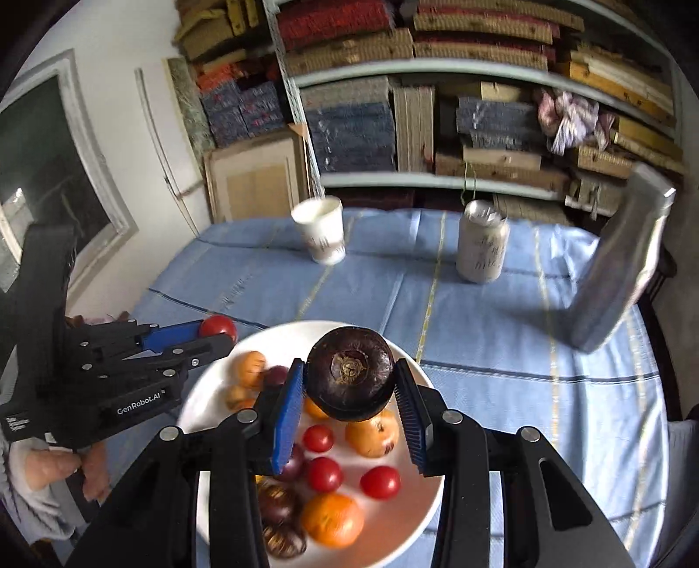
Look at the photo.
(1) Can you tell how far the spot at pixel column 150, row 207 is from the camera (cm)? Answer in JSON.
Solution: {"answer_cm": 103.1}
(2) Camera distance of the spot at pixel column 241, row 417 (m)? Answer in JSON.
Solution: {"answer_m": 0.073}
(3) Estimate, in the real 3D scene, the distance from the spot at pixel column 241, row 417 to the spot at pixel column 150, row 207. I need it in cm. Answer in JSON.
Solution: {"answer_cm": 146.0}
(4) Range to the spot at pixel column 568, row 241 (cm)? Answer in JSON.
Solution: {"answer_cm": 32.4}
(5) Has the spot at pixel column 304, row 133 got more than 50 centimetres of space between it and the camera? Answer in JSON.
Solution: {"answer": true}
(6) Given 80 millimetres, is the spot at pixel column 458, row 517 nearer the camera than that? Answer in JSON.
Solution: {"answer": true}
